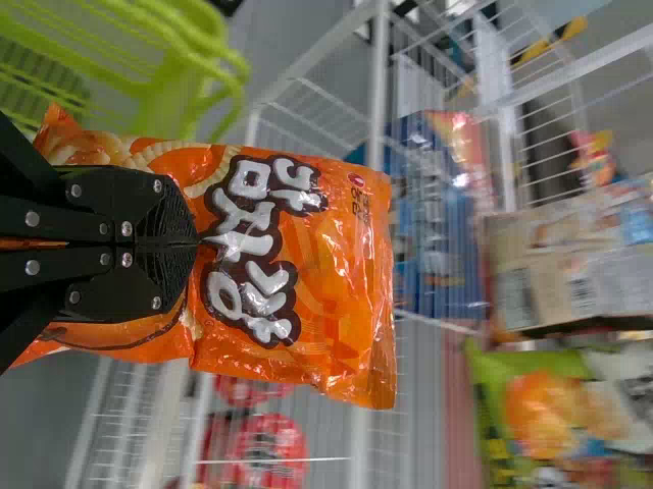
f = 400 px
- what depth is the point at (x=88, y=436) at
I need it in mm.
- ~860 mm.
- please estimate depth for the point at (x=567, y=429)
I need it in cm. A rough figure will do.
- ~34 cm.
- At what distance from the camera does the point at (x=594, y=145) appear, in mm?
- ~1401 mm.
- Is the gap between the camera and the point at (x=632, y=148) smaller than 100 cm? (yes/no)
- No.
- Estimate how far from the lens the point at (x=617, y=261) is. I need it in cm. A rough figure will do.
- ~36 cm.
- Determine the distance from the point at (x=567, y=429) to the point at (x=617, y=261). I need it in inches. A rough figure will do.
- ~6 in.
